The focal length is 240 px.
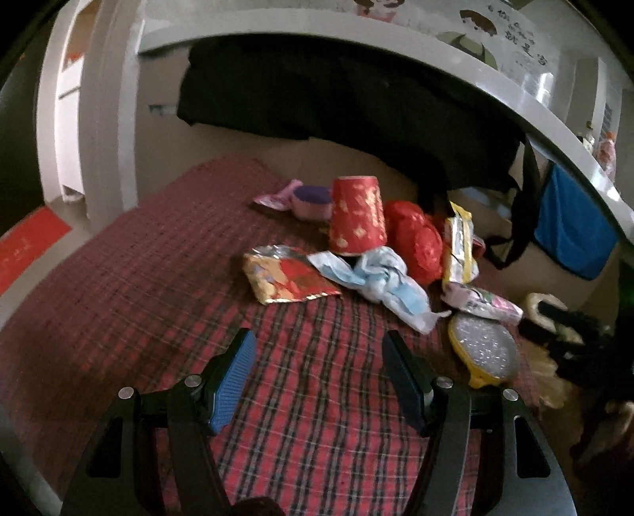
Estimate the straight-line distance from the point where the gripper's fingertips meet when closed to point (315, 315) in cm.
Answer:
7.8

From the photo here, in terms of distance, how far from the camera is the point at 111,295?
0.162 meters

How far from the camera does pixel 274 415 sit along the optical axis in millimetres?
136

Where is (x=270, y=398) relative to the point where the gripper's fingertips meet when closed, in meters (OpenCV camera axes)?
(-0.031, 0.053, 0.015)

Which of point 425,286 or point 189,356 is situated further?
point 425,286

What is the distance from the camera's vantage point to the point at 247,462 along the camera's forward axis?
107mm

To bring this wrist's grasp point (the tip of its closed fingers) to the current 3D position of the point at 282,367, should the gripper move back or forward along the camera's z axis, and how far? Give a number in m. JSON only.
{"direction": "forward", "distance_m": 0.035}

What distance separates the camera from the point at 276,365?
16.6cm

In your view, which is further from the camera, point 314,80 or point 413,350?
point 314,80

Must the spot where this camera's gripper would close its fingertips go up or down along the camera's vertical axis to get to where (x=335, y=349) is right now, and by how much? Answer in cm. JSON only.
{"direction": "down", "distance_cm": 3.0}

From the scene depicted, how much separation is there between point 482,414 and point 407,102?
0.390 meters

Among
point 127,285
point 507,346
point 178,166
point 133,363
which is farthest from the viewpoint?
point 178,166

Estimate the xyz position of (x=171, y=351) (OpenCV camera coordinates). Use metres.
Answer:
(-0.108, 0.061, 0.148)

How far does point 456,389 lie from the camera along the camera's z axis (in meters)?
0.068

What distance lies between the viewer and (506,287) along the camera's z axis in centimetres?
43.3

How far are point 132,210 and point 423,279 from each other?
0.390m

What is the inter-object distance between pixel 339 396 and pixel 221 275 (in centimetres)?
15.0

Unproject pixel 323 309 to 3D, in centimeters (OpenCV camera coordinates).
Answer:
(0.5, 3.7, 21.5)

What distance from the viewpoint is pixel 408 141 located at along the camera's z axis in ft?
1.030

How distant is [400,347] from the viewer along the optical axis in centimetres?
9.8

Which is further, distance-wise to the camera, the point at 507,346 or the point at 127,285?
the point at 507,346

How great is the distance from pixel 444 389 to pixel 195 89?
522mm

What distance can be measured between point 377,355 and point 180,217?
0.277m

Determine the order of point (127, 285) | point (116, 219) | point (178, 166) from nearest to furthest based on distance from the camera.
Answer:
point (127, 285)
point (116, 219)
point (178, 166)

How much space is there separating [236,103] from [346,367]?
0.430 m

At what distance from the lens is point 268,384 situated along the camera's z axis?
15.3 cm

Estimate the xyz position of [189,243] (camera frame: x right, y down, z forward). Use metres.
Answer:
(-0.141, -0.026, 0.241)
